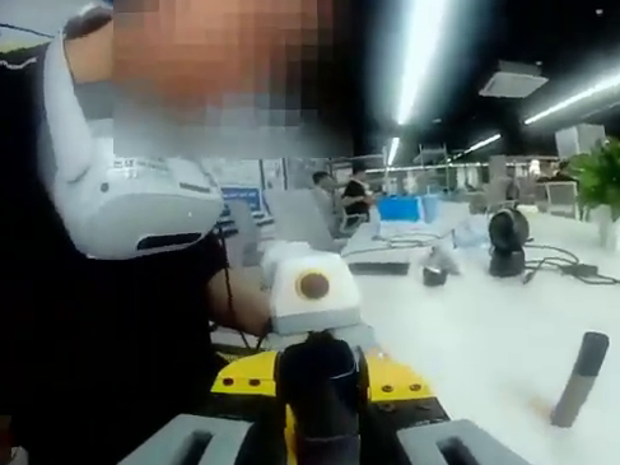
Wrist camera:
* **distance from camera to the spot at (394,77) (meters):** 3.144
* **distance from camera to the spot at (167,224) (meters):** 0.178
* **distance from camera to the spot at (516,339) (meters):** 0.239
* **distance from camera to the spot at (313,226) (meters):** 1.457
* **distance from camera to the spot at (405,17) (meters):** 1.892
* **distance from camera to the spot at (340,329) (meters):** 0.223
